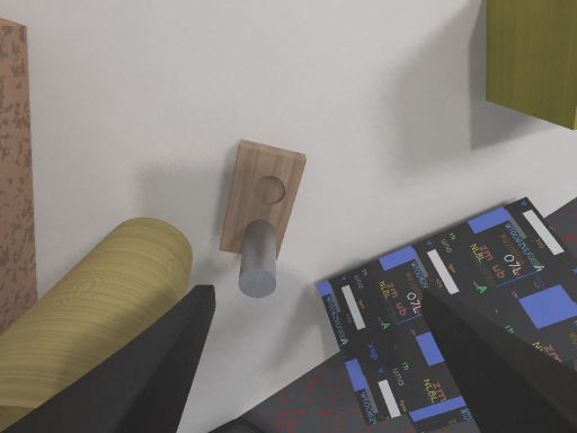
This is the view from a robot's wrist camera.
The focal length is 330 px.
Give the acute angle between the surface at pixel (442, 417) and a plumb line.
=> 90°
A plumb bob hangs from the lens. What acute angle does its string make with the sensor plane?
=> 60°
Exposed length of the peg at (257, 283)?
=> 4.3 cm
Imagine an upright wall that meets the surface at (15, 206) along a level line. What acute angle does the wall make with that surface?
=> 0°
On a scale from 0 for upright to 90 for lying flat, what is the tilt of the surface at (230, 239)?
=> 90°
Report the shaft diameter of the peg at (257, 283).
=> 1.7 cm
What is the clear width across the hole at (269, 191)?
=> 1.7 cm
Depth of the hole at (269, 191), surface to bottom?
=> 0.4 cm
